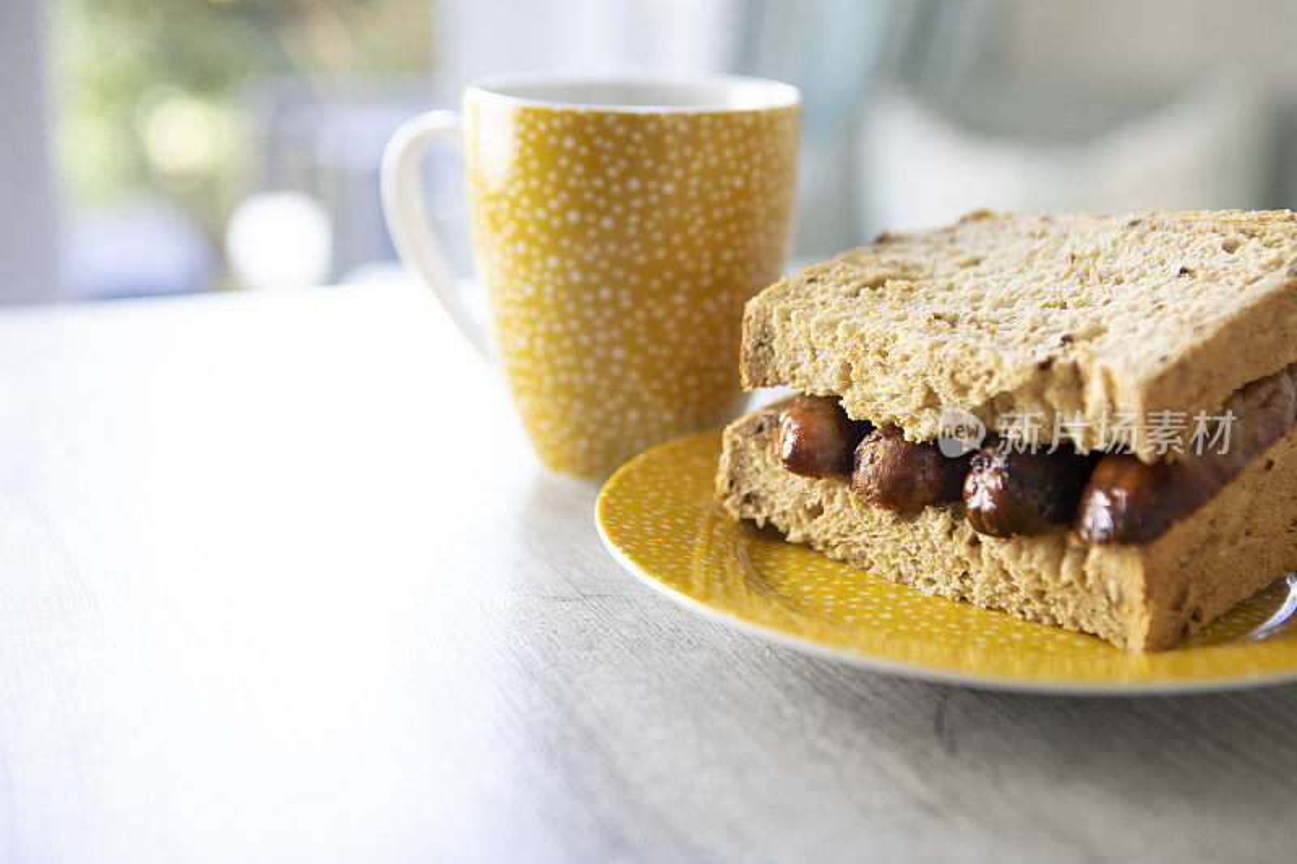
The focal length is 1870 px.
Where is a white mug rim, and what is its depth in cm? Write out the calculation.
Location: (684, 81)
Endpoints: (464, 88), (798, 94)
Apparent size = sqrt((798 - 464)**2 + (94 - 88)**2) = 334 px
Actual size ~ 8.7 cm
Distance from the camera = focal length * actual size / apparent size = 1870 * 8.7 / 334 = 48.7 cm
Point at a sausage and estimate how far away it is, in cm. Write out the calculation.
Location: (1023, 488)
Endpoints: (963, 498), (1088, 479)
Apparent size = sqrt((1088 - 963)**2 + (498 - 479)**2) = 126 px
Actual size ~ 2.6 cm
Distance from the camera = focal length * actual size / apparent size = 1870 * 2.6 / 126 = 38.6 cm
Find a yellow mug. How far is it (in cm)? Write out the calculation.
Location: (610, 243)
Endpoints: (594, 477), (623, 78)
Apparent size = sqrt((623 - 594)**2 + (477 - 78)**2) = 400 px
Actual size ~ 10.0 cm
Distance from the camera = focal length * actual size / apparent size = 1870 * 10.0 / 400 = 46.8 cm
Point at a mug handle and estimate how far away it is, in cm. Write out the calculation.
Location: (419, 221)
Endpoints: (406, 124), (487, 357)
Apparent size = sqrt((487 - 406)**2 + (357 - 124)**2) = 247 px
Actual size ~ 6.6 cm
Distance from the camera = focal length * actual size / apparent size = 1870 * 6.6 / 247 = 50.0 cm
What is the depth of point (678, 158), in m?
0.452
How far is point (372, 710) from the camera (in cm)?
37.7
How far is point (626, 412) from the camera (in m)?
0.475
